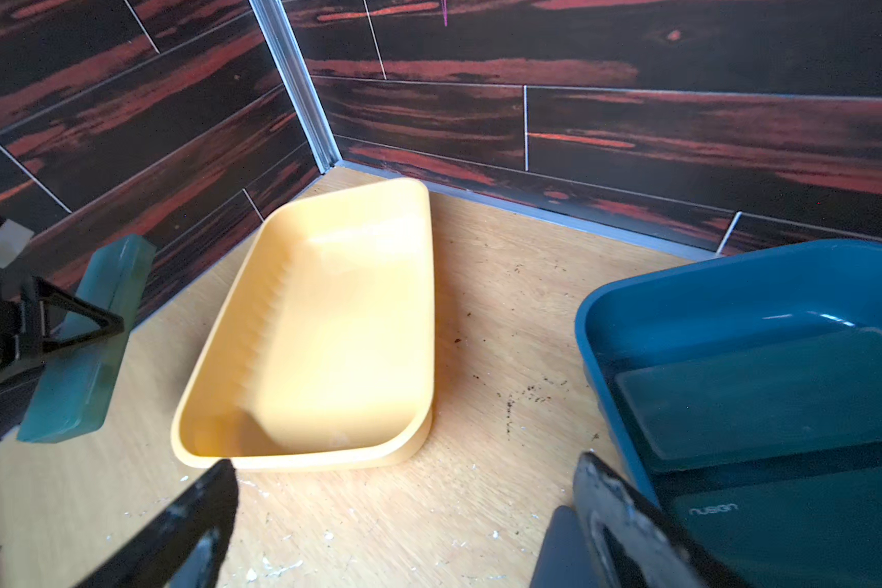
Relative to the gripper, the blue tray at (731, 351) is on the right.
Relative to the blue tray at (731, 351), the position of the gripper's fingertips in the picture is lower.
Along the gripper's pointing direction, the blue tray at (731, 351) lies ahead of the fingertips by 169 mm.
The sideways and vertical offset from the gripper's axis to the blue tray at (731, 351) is 270 mm to the right and 90 mm down.
